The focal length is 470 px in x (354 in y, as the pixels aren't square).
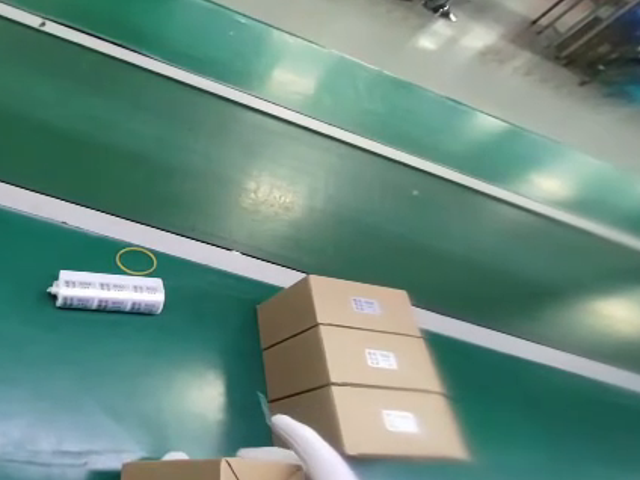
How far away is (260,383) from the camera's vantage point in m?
0.46

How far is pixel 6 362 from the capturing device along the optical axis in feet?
1.05

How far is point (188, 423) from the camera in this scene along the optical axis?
0.39 metres

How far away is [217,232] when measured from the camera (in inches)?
23.04

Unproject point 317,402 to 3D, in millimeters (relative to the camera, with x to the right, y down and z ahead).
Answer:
(0, 176, 386)

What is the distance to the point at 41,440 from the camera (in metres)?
0.30

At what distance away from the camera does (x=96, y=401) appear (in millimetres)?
344

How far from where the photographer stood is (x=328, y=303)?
0.45m

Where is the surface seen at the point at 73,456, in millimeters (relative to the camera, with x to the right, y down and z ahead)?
(-185, 225, 307)

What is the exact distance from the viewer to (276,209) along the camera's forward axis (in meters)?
0.67

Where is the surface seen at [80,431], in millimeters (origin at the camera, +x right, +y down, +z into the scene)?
(-186, 205, 321)

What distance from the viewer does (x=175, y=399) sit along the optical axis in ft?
1.28
